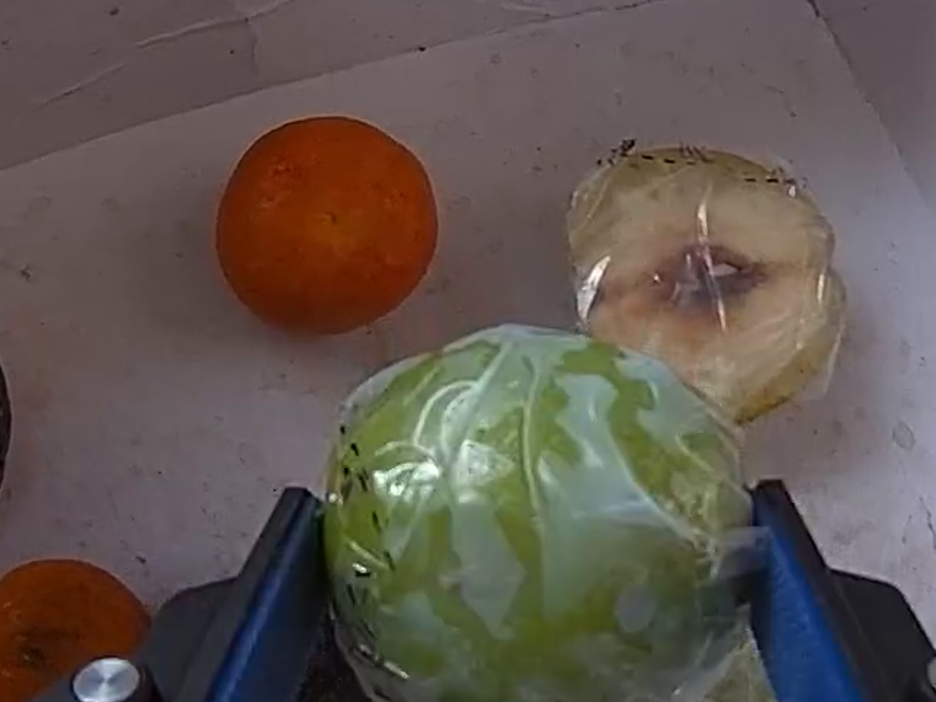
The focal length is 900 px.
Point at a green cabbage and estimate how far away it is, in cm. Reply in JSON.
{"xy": [535, 558], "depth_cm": 9.3}
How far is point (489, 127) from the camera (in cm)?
21.8
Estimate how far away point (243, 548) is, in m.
0.172
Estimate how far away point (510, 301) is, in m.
0.202
